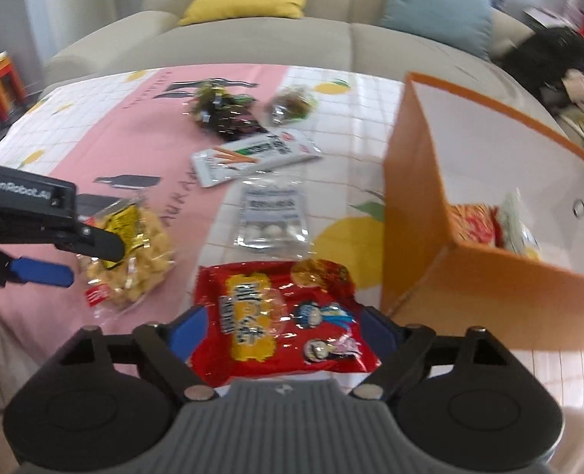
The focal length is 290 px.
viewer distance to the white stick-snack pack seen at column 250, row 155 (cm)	30
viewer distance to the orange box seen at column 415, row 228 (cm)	16
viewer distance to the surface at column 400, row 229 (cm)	20
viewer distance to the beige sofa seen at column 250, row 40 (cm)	60
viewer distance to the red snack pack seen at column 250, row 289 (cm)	19
